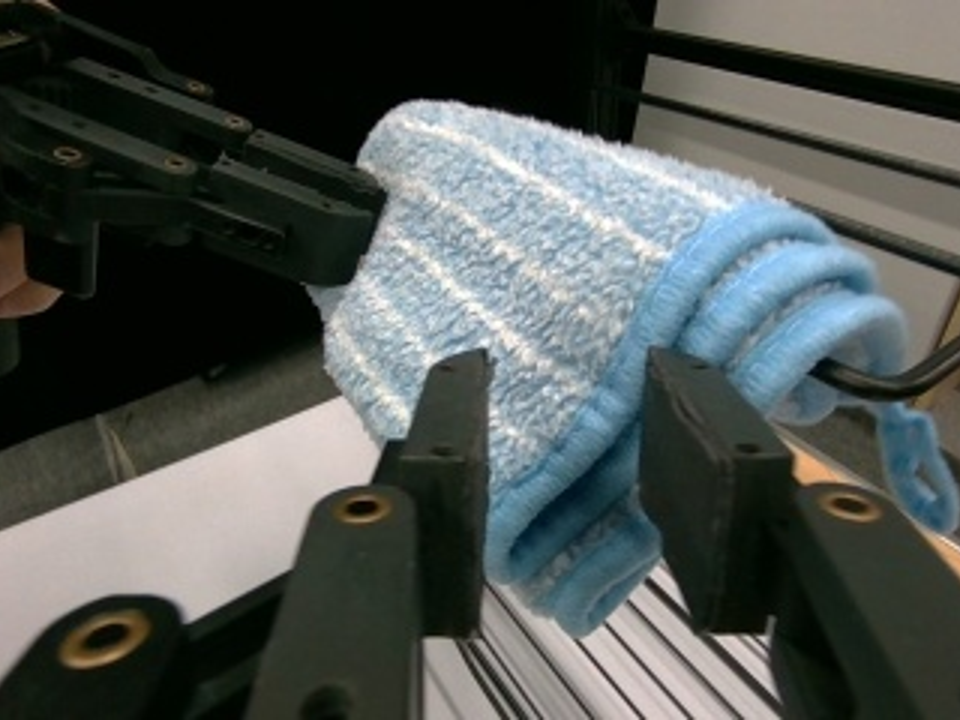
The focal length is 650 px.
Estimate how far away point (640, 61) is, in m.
1.358
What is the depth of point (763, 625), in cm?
7.9
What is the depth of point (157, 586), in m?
0.385
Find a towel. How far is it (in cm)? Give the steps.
Position in the image: (571, 250)
Edge pixels: (357, 409), (868, 261)
Span in the image = √((868 - 357)² + (409 - 261)²) = 532 px
Actual span ≈ 11.8 cm
Distance = focal length · actual span / span in the image = 650 · 11.8 / 532 = 14.4 cm
